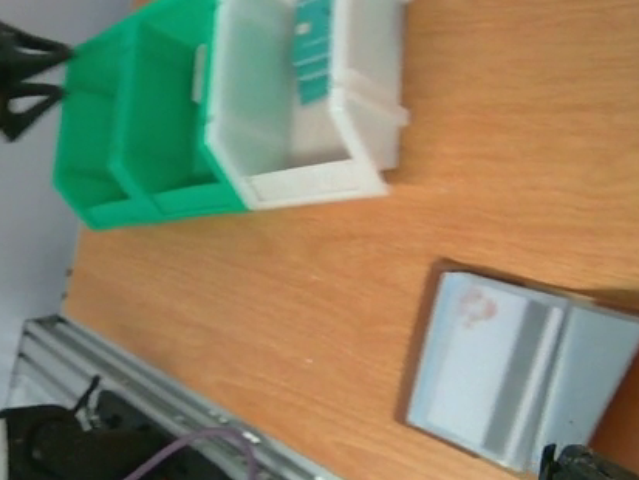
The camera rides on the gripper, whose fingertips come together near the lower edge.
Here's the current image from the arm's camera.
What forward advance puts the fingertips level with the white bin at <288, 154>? Roughly 397 millimeters
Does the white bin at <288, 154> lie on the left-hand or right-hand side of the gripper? Right
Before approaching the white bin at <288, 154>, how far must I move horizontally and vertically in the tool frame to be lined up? Right by 22 millimeters, then down by 60 millimeters
